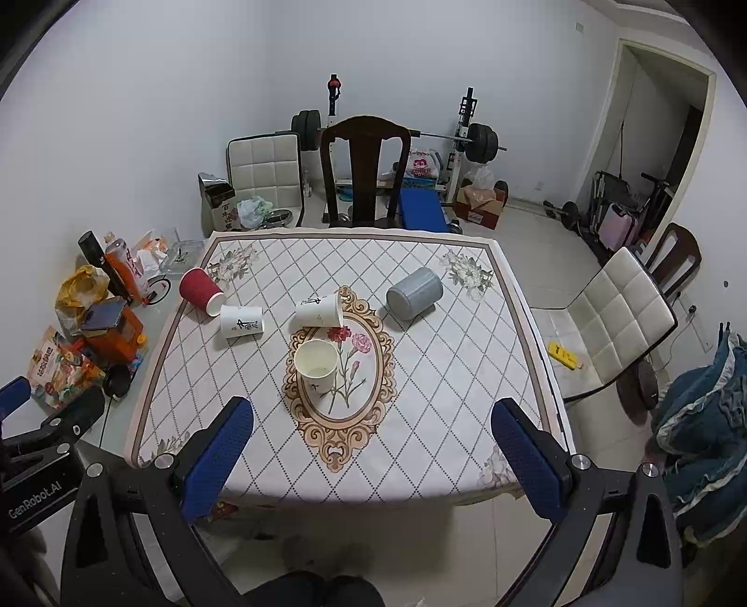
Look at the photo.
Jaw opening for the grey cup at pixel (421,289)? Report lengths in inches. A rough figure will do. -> 3 inches
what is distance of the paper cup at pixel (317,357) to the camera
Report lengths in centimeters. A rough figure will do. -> 47 centimeters
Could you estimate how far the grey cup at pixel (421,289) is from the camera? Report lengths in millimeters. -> 593 millimeters
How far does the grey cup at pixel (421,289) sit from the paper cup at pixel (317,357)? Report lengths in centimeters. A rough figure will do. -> 26 centimeters
